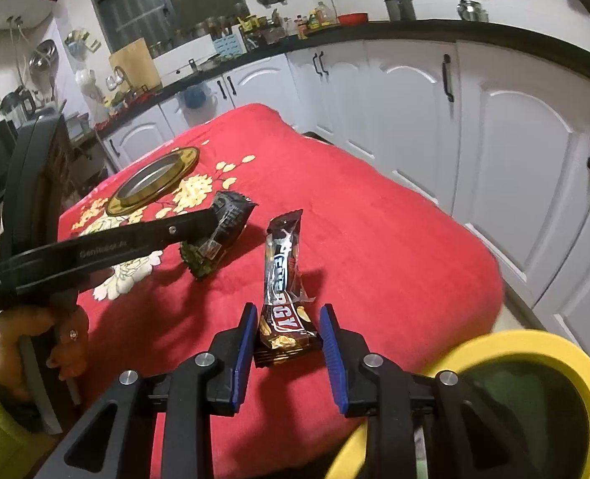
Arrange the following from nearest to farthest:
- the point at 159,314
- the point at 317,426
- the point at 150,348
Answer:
the point at 317,426 < the point at 150,348 < the point at 159,314

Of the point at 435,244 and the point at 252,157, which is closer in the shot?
the point at 435,244

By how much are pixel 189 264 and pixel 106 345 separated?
110 mm

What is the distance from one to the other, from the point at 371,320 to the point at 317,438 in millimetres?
75

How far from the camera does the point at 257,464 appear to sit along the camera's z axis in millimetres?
100

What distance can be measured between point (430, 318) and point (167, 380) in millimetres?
136

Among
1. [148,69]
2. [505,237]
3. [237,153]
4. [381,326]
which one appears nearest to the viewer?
[381,326]

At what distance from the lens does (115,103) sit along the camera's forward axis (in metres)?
1.32

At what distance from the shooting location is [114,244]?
0.10 m

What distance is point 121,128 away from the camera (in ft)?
3.85

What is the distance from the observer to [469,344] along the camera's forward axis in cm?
14.5

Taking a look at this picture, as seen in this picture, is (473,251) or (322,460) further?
(473,251)

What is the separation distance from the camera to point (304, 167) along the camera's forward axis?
266mm

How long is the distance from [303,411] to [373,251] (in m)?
0.11

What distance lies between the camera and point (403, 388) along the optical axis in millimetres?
61

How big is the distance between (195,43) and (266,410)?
2.19 m

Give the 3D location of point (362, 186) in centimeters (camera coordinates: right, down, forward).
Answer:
(6.1, -4.8, 22.1)

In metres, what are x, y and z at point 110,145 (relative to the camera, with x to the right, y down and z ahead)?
(-1.128, -0.596, 1.193)

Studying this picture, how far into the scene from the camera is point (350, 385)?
6.8 centimetres

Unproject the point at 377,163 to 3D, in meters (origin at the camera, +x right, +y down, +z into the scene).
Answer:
(0.360, -0.330, 1.037)

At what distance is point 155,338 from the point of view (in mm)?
158

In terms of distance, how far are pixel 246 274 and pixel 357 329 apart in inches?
3.53

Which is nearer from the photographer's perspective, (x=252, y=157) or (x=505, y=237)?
(x=252, y=157)
